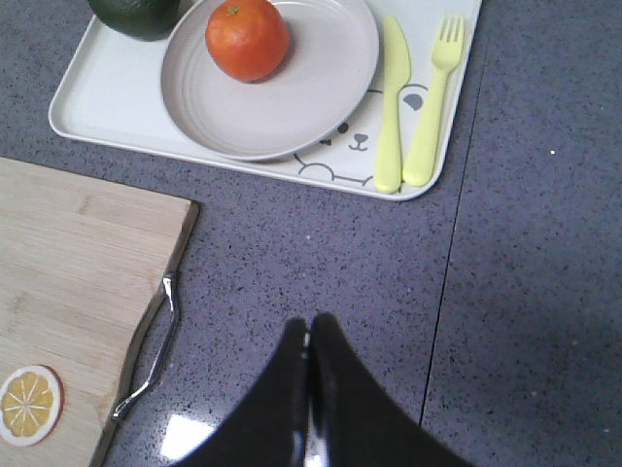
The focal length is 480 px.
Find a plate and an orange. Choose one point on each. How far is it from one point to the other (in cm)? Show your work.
Plate: pixel (268, 119), depth ≈ 42.7 cm
Orange: pixel (247, 34), depth ≈ 39.2 cm
Gap in the image plane ≈ 6.2 cm
Depth gap = 42.7 - 39.2 = 3.5 cm
Total distance = sqrt(gap in the image plane^2 + depth gap^2) = sqrt(6.2^2 + 3.5^2) = 7.1 cm
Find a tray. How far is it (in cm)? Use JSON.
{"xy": [107, 102], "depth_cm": 47.0}
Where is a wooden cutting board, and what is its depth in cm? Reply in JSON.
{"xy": [89, 245], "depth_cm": 40.5}
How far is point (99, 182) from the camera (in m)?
0.424
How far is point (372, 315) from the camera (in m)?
0.355
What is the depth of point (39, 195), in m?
0.432
